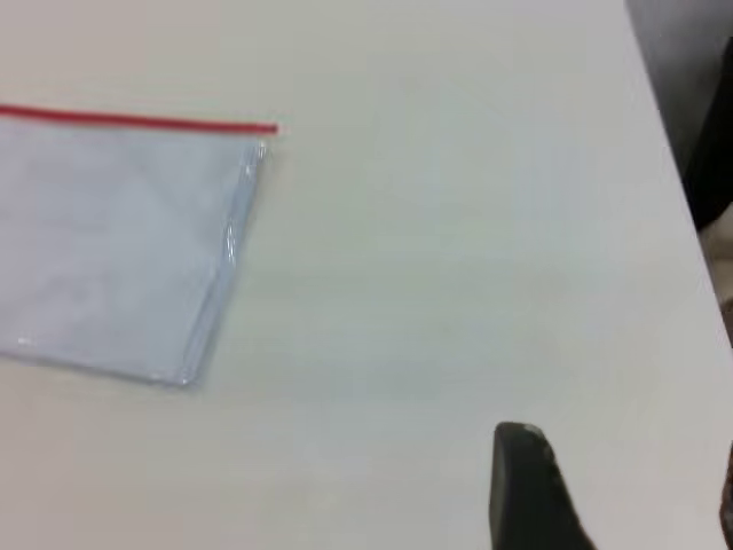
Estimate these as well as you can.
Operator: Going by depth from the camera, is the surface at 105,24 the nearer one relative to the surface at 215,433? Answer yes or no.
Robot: no
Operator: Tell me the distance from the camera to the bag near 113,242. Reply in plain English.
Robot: The depth is 55.2 centimetres.
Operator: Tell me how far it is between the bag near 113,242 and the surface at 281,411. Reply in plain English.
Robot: It's about 19.6 centimetres.
